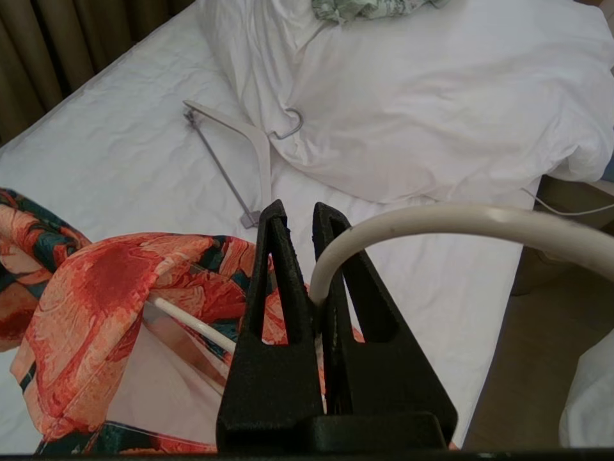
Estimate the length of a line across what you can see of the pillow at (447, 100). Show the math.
True span ≈ 92.8 cm
Opposite edges: (239, 100), (613, 100)
Apparent span = 613 - 239 = 374 px
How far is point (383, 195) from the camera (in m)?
0.994
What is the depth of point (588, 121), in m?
0.964
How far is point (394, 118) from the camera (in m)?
0.886
